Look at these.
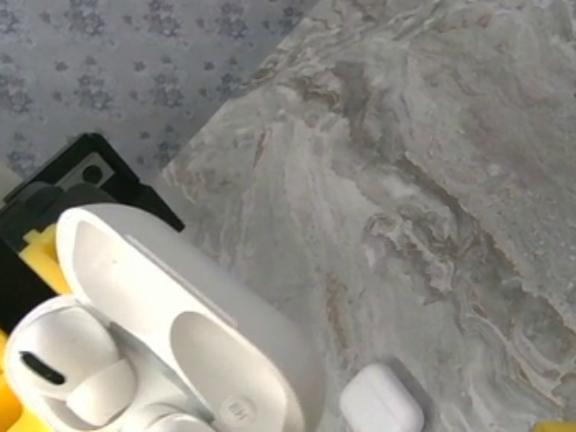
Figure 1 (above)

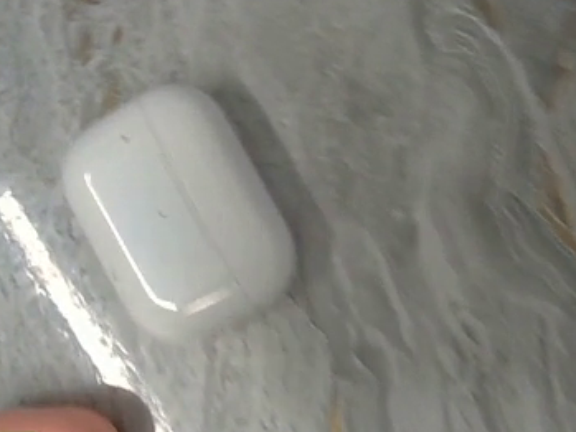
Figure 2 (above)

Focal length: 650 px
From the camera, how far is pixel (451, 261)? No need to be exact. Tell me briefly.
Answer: The depth of pixel (451, 261) is 16 centimetres.
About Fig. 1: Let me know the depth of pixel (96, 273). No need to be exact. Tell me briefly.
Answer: In camera coordinates, pixel (96, 273) has a depth of 12 centimetres.
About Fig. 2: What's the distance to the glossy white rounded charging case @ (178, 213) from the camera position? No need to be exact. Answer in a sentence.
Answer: The camera sees the glossy white rounded charging case @ (178, 213) at a depth of 15 centimetres.
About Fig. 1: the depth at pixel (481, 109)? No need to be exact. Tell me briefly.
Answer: In camera coordinates, pixel (481, 109) has a depth of 52 centimetres.
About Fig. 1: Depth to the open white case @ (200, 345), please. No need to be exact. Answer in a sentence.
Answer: The photo places the open white case @ (200, 345) at a depth of 10 centimetres.
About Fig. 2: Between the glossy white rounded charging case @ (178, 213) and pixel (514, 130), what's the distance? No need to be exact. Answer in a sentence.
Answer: The estimated distance from pixel (514, 130) to the glossy white rounded charging case @ (178, 213) is 9 centimetres.
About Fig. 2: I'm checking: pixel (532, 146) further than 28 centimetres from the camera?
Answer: no
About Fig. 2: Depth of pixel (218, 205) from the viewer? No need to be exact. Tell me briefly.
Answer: The depth of pixel (218, 205) is 15 centimetres.
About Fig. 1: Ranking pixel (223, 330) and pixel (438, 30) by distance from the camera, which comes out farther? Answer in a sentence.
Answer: Comparing pixel (438, 30) and pixel (223, 330), the more distant object is pixel (438, 30).
